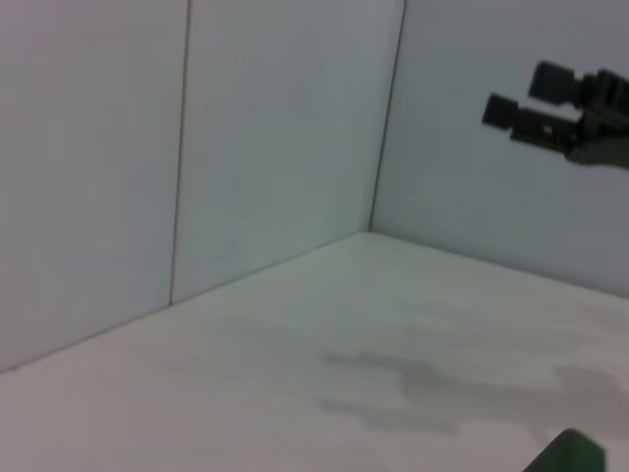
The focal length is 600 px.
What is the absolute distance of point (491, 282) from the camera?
2.222ft

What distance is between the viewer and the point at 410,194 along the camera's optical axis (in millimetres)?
789

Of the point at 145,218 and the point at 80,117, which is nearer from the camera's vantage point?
the point at 80,117

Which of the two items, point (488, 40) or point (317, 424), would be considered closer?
point (317, 424)

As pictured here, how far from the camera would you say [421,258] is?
0.730 m

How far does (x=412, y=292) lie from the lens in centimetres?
61.1

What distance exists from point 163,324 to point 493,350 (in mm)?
271

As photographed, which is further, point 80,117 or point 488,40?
point 488,40

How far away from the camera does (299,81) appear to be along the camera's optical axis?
0.573 metres

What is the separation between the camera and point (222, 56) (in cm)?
46.6

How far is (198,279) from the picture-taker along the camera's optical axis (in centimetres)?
52.0

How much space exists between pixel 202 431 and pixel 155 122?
0.697 ft

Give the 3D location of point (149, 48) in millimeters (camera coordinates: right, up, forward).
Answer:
(-105, 126, 400)

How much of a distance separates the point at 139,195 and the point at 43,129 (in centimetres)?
9.2

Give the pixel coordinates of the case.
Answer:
(573,455)

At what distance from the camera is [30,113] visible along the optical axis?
33.8cm

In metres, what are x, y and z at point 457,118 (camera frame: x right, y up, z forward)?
(0.185, 0.149, 0.744)

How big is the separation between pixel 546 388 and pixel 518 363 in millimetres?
38
